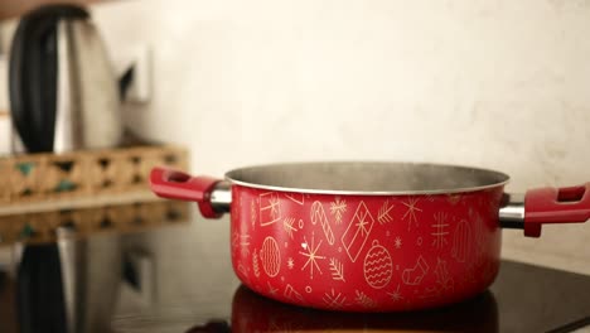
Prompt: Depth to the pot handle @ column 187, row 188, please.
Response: 90.4 centimeters

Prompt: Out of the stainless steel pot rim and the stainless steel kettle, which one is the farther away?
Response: The stainless steel kettle

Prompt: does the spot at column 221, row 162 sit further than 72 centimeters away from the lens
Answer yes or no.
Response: Yes

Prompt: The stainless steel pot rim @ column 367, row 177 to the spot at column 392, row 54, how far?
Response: 15.5 centimeters

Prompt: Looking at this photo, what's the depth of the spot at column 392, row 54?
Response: 106.6 centimeters

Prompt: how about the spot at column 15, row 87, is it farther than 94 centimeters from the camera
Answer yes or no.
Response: Yes

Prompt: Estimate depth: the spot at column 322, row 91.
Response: 115.8 centimeters

